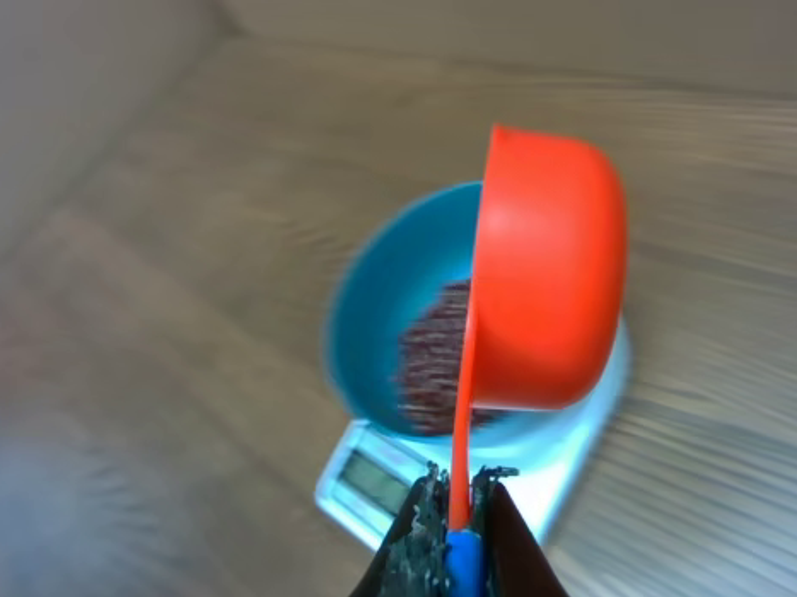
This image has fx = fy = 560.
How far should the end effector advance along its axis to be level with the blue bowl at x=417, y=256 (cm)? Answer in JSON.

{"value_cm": 28.5}

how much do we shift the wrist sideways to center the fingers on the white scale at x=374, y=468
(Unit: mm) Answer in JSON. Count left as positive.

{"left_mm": 69}

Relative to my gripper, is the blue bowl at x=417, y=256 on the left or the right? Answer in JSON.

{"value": "left"}

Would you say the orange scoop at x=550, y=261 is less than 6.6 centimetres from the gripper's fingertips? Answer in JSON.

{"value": true}

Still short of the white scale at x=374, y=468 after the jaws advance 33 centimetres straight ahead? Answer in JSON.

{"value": false}

